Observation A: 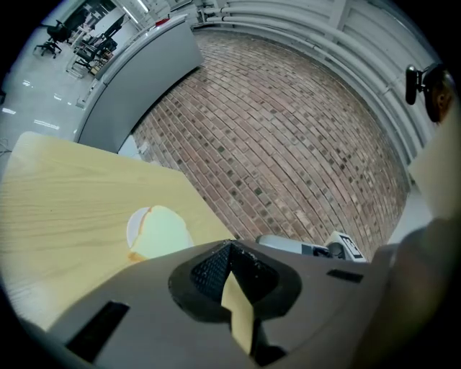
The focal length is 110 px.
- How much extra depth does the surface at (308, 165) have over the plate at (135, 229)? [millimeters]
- The surface at (308, 165) is farther by 480 millimeters.
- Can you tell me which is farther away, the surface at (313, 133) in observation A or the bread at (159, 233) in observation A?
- The surface at (313, 133) in observation A.
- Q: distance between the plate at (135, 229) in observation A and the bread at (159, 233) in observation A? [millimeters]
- About 55 millimeters.
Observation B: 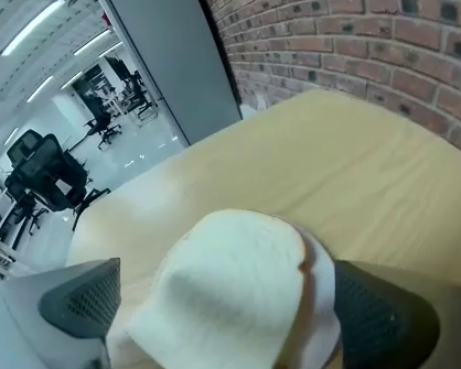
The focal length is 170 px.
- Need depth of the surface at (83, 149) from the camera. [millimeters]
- The camera is 3458 millimeters from the surface at (83, 149).
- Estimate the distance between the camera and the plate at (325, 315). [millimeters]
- About 91 millimeters.
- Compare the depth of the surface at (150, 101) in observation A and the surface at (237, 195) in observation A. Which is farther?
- The surface at (150, 101) in observation A, by depth.
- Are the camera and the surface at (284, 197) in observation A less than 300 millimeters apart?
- Nope
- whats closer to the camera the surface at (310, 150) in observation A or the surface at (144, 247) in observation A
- The surface at (144, 247) in observation A sits closer.
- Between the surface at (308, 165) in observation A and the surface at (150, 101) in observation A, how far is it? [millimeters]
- Best guess: 1594 millimeters.
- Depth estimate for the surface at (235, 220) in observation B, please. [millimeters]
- That's 165 millimeters.
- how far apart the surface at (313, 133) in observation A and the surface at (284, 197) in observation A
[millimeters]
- Best guess: 516 millimeters.
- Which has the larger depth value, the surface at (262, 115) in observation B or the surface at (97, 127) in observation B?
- It would be the surface at (97, 127) in observation B.
